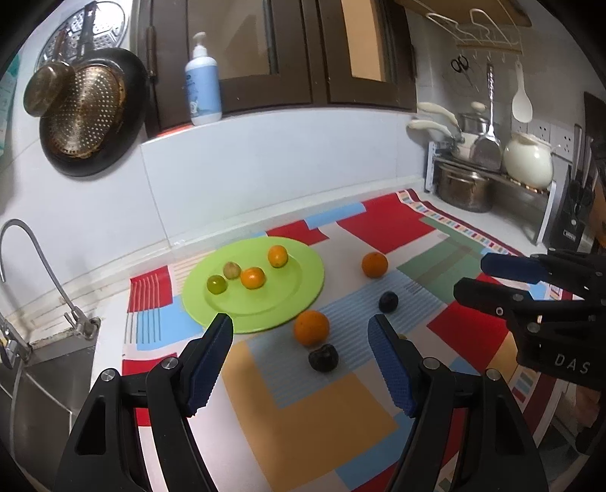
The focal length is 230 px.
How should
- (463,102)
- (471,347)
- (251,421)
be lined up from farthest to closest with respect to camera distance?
(463,102)
(471,347)
(251,421)

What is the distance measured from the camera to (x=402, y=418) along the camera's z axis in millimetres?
165

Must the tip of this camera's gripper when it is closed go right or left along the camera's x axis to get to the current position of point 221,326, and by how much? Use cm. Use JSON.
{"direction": "left", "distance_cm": 3.6}

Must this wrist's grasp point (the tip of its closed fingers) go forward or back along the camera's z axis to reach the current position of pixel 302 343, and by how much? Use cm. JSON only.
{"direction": "forward", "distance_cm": 11.0}

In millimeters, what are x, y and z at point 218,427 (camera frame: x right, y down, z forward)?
(-80, 167, 172)

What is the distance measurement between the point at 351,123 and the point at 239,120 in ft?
0.810

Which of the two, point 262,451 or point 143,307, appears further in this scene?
point 143,307

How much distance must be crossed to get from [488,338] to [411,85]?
73.5 cm

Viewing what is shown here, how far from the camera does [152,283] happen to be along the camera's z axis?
363 millimetres

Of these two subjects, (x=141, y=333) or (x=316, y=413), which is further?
(x=141, y=333)

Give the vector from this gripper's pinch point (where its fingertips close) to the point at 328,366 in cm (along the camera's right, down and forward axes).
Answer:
(2.8, 7.4, 8.2)

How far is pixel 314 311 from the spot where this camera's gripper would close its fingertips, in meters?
0.127

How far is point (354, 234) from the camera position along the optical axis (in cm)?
45.5

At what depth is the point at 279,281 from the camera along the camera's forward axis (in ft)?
1.144

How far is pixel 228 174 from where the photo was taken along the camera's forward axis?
0.391 meters

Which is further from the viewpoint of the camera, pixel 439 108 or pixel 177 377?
pixel 439 108

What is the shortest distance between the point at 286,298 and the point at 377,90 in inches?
23.40

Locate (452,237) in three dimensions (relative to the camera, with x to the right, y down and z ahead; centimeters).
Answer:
(32.2, -4.2, 41.6)

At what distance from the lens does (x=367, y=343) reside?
24.6 cm

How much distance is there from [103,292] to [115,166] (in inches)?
9.80

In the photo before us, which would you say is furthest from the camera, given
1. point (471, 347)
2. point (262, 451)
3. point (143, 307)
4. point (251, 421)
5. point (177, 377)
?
point (143, 307)

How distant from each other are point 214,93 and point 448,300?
1.648 ft

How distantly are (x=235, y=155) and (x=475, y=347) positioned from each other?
0.473 metres

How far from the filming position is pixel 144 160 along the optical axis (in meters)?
0.303

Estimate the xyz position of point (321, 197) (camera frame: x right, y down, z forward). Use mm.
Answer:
(46, -130, 500)

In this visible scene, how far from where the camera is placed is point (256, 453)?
15.0cm

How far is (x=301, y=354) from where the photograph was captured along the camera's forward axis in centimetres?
24.5
